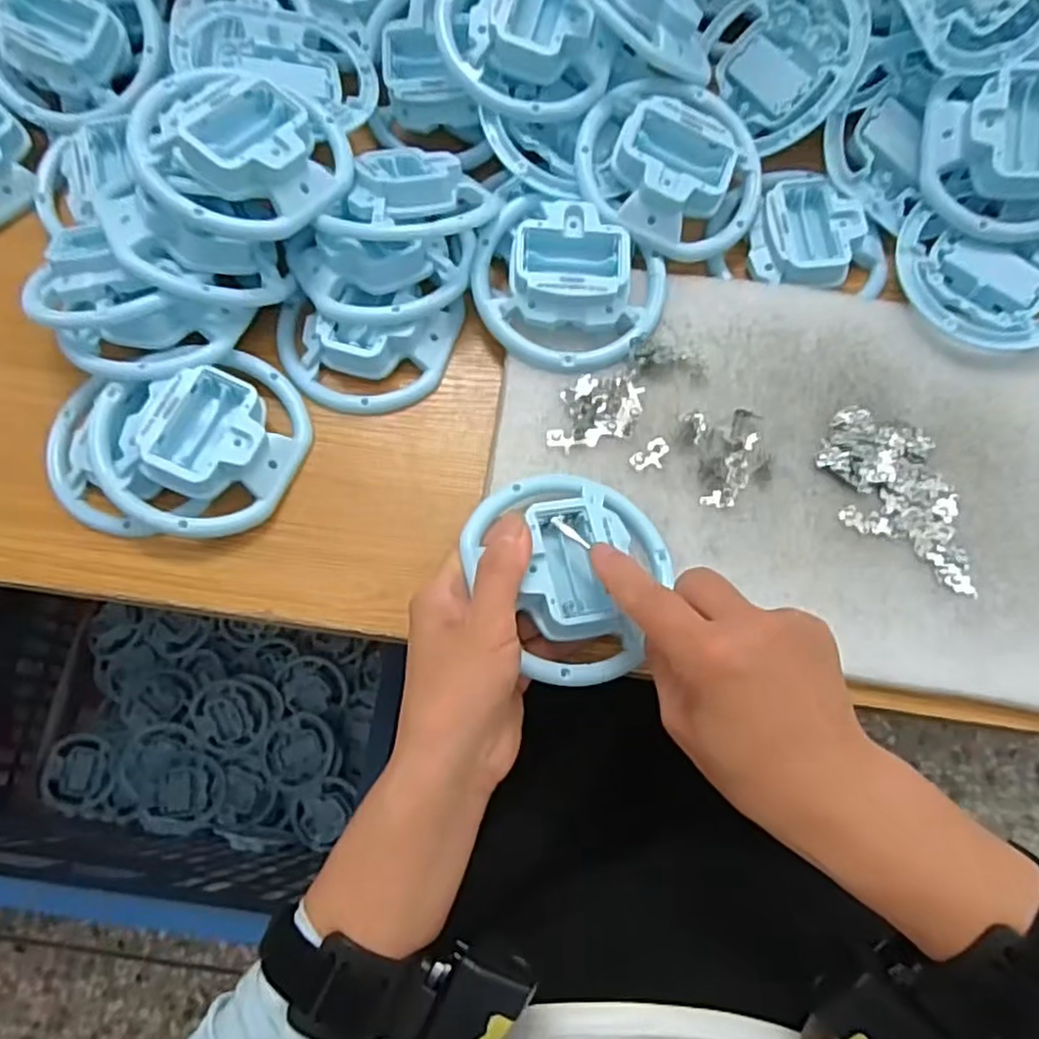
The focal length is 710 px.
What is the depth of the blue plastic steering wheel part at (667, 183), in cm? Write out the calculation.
Endpoints: (575, 171), (761, 171)
Actual span ≈ 10.2 cm
Span in the image = 761 - 575 = 186 px
Depth = focal length · actual span / span in the image = 710 · 10.2 / 186 = 38.9 cm
